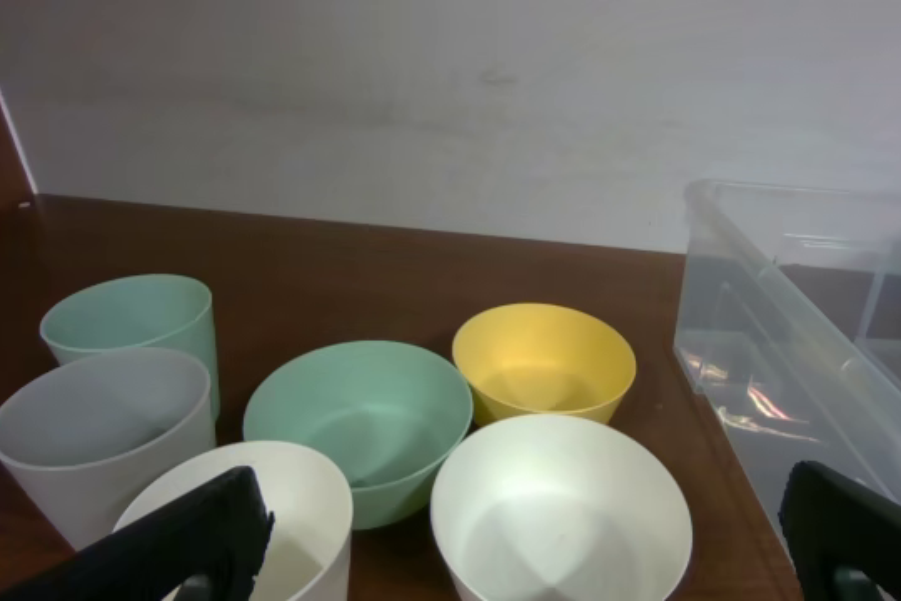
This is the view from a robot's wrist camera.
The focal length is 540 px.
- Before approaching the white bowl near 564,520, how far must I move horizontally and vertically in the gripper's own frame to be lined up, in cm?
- right 1.9 centimetres, down 15.9 centimetres
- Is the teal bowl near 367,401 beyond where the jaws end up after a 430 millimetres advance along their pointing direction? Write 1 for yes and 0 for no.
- 0
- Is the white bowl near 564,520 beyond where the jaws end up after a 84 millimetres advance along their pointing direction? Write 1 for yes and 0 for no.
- 1
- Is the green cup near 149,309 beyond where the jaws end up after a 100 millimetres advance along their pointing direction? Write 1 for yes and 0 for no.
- 1
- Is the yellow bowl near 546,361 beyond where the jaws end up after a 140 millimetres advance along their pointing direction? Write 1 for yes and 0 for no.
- 1
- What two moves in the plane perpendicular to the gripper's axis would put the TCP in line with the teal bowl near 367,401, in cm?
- left 10.4 centimetres, down 13.8 centimetres
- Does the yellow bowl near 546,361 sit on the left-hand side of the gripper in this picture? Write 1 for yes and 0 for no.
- 0
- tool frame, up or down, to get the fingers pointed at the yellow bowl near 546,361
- down
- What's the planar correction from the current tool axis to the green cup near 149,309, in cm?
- left 22.1 centimetres, down 6.9 centimetres
